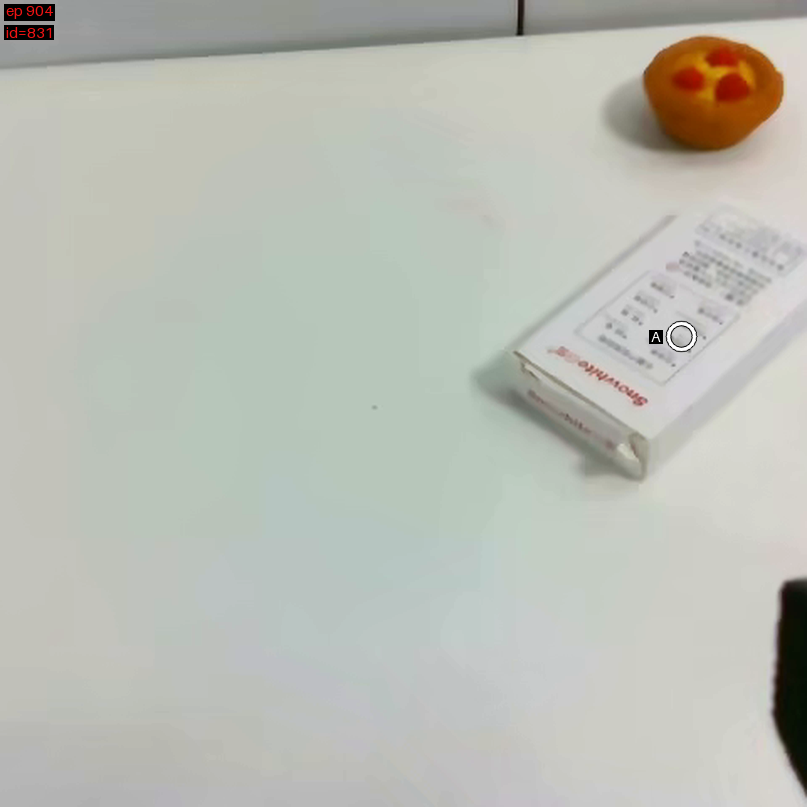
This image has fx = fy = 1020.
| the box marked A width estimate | 82 mm |
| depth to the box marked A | 457 mm |
